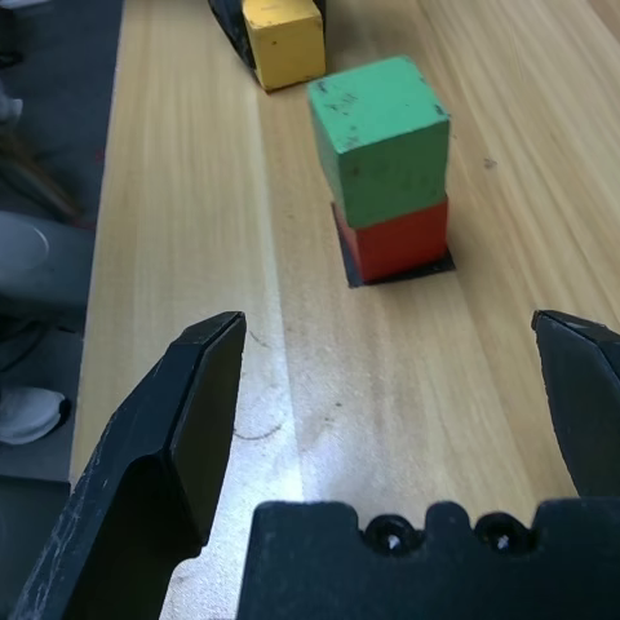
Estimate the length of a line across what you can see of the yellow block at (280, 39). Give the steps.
Actual size ≈ 4.1 cm
Endpoints: (252, 46), (322, 31)
Apparent size = √((322 - 252)² + (46 - 31)²) = 72 px
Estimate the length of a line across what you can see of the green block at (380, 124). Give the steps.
Actual size ≈ 5.5 cm
Endpoints: (362, 67), (408, 213)
Apparent size = √((408 - 362)² + (213 - 67)²) = 153 px
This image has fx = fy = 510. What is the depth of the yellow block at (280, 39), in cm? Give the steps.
Distance from the camera = focal length × actual size / apparent size = 510 × 4.1 / 72 = 29.0 cm
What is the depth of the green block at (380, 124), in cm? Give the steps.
Distance from the camera = focal length × actual size / apparent size = 510 × 5.5 / 153 = 18.3 cm
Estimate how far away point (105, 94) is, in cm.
168.5
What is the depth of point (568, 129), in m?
0.267
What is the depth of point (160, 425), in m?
0.084
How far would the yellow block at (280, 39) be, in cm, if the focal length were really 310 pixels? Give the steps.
Distance from the camera = focal length × actual size / apparent size = 310 × 4.1 / 72 = 17.7 cm
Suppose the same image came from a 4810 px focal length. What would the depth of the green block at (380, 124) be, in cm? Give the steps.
Distance from the camera = focal length × actual size / apparent size = 4810 × 5.5 / 153 = 172.9 cm
